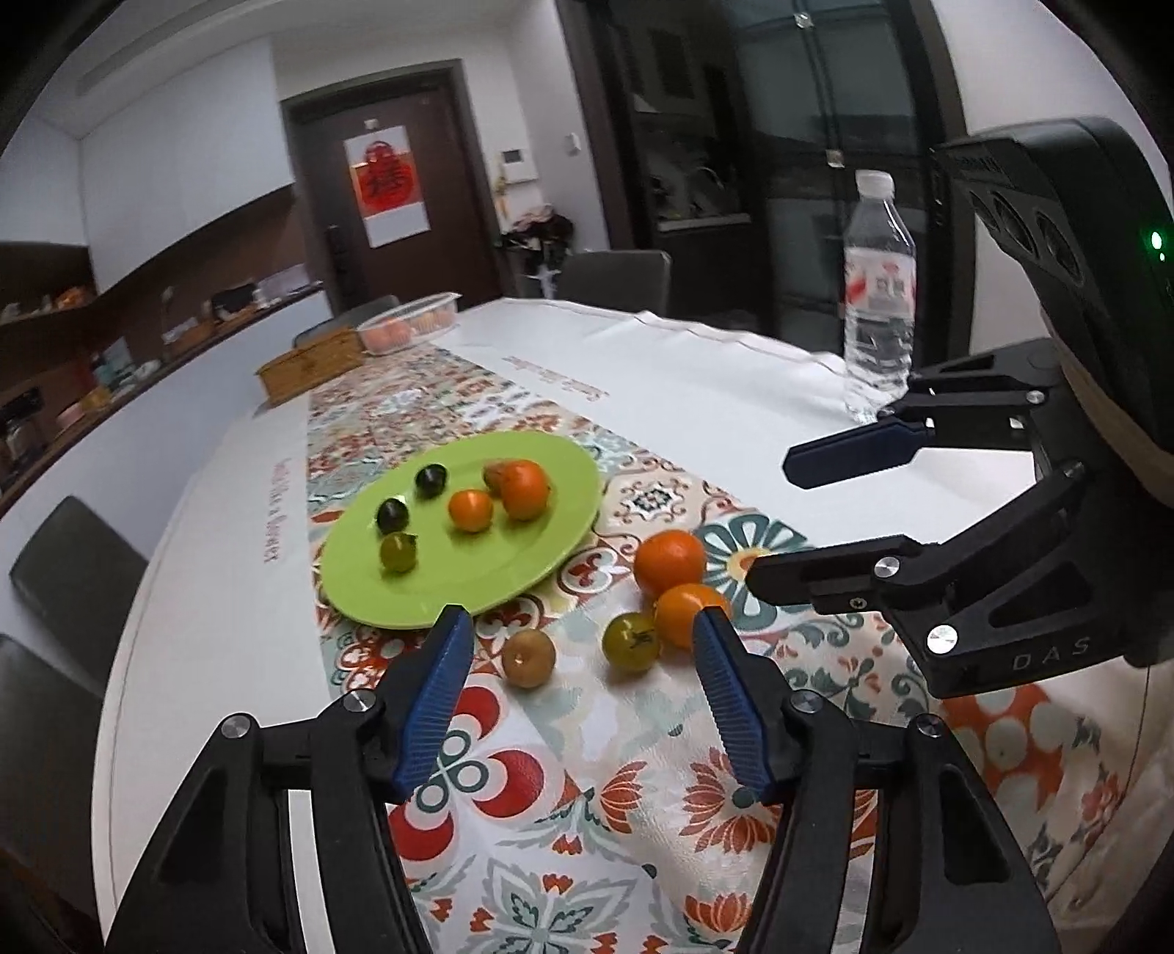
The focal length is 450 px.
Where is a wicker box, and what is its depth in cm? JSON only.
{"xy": [332, 356], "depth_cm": 89.0}
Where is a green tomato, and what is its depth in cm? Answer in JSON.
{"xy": [629, 637], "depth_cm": 19.9}
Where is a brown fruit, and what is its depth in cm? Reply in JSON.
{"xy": [527, 654], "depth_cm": 20.2}
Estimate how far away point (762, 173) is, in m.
1.129
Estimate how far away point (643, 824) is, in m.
0.145
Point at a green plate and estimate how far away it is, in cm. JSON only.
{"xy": [478, 571], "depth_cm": 28.4}
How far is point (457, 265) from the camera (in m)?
2.214
